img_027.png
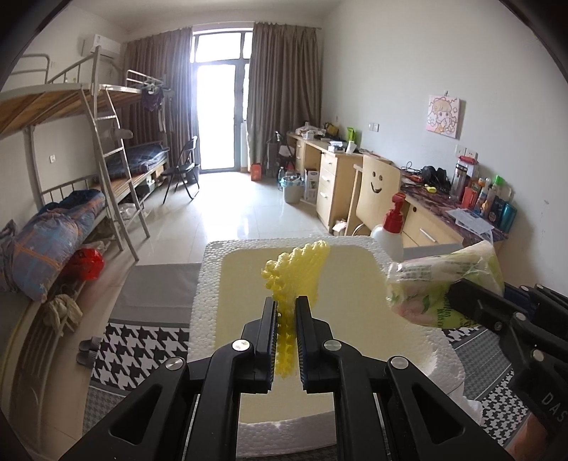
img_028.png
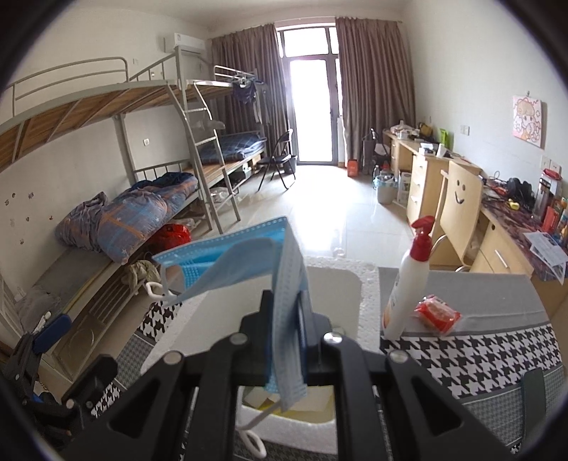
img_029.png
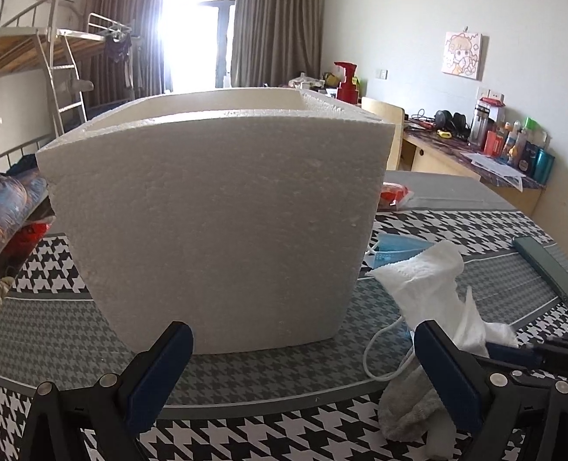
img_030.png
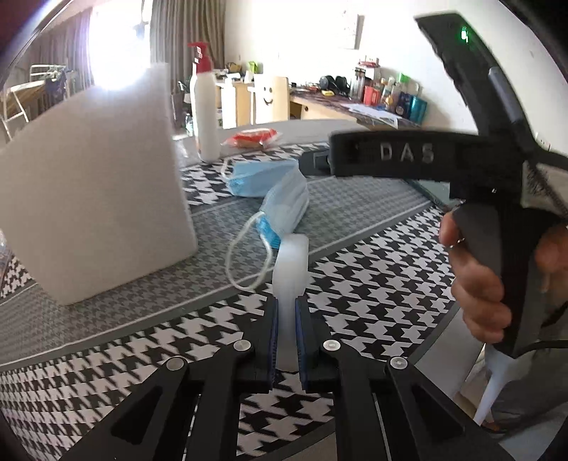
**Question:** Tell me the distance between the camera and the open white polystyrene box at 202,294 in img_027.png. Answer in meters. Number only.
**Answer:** 0.15

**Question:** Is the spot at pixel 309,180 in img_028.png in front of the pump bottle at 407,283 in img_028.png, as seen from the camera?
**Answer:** no

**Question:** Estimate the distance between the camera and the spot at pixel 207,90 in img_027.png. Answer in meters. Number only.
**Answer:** 2.69

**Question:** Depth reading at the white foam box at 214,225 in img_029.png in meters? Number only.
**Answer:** 0.12

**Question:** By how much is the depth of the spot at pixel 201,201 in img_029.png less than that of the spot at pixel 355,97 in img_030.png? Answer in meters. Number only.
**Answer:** 0.88

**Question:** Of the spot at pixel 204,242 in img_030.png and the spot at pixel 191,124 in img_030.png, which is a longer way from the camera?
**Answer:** spot at pixel 191,124 in img_030.png

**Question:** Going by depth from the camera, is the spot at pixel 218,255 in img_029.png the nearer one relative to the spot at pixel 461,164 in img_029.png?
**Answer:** yes

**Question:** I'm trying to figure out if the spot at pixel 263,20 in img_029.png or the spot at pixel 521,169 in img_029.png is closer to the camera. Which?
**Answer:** spot at pixel 521,169 in img_029.png

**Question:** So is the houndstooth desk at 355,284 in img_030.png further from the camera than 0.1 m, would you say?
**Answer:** yes

